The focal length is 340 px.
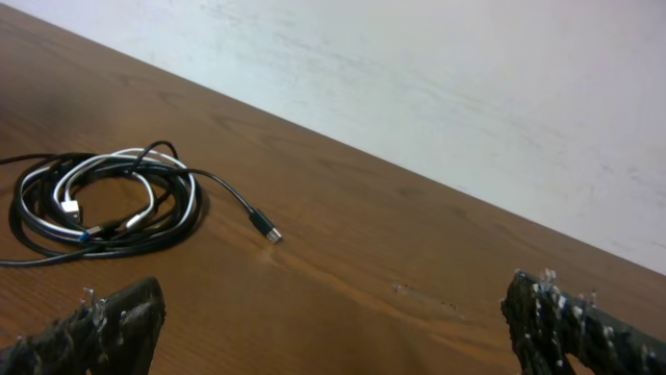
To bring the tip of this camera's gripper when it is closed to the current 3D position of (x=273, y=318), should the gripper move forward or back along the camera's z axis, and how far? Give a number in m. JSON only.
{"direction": "forward", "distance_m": 0.187}

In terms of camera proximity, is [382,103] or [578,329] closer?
[578,329]

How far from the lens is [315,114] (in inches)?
24.61

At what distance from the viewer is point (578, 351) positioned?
0.227 feet

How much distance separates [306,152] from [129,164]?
0.867 feet

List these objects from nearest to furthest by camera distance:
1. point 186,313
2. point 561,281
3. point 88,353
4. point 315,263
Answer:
point 88,353, point 186,313, point 315,263, point 561,281

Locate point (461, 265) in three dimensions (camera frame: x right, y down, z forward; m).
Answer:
(0.165, 0.099, 0.421)

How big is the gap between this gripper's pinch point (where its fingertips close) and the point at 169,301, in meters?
0.221

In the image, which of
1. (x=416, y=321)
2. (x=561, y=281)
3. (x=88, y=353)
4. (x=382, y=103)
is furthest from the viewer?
(x=382, y=103)

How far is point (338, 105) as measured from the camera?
0.606m

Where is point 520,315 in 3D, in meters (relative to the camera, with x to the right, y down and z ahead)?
(0.050, 0.034, 0.088)

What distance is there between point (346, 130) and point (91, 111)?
15.54 inches

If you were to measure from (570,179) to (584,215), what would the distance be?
7.2cm

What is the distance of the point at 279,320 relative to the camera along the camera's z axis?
0.281 metres

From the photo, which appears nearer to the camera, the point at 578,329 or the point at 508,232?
the point at 578,329

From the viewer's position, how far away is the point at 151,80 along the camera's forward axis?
615mm

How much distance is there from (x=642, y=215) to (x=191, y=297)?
67.3cm

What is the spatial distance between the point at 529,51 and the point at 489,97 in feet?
0.264

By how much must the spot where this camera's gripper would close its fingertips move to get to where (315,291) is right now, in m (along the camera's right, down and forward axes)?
(-0.013, 0.064, 0.223)

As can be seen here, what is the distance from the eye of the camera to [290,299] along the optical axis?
0.990 ft

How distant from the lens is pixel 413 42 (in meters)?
0.530

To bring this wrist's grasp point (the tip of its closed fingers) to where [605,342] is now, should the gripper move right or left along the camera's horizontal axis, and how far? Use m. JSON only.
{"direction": "right", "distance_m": 0.051}

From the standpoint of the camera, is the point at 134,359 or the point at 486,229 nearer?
the point at 134,359

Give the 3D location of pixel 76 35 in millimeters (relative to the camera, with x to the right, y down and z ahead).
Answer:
(-527, -312, 695)

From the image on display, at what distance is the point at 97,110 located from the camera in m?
0.474

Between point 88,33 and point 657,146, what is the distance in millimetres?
1035

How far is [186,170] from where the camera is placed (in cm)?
36.6
